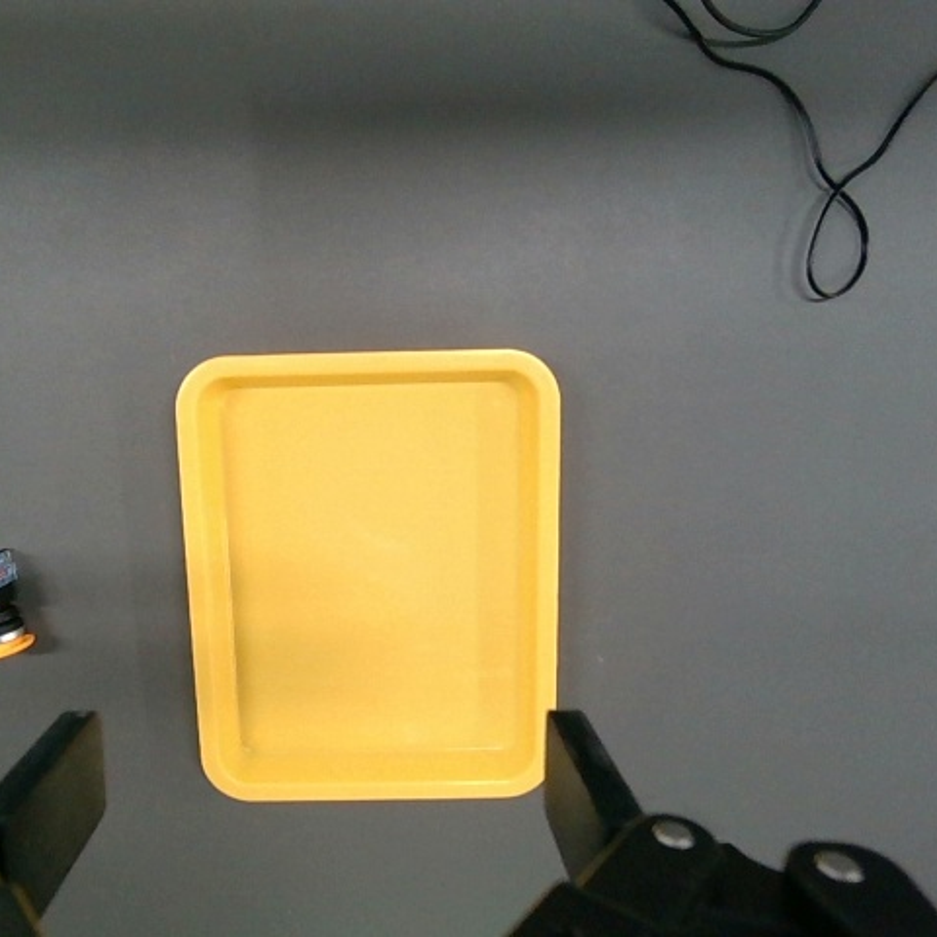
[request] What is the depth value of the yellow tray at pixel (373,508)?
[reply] 56.4 cm
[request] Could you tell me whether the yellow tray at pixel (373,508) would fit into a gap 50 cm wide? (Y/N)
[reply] Y
